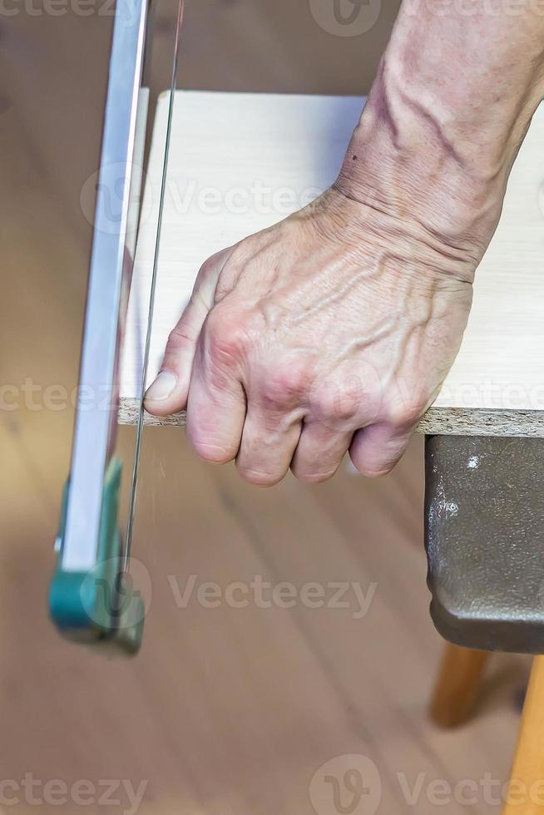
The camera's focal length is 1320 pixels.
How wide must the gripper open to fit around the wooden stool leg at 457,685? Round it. Approximately 3cm.
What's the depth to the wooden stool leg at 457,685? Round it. Approximately 94cm.
